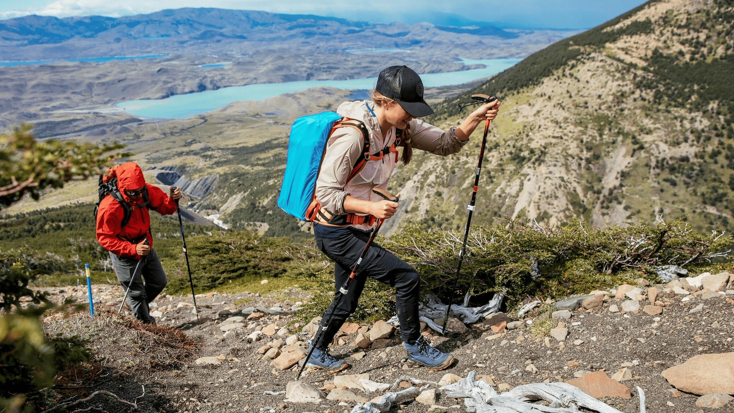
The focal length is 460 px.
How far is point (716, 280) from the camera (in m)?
5.273
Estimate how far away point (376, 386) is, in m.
4.645
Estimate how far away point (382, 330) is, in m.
5.781
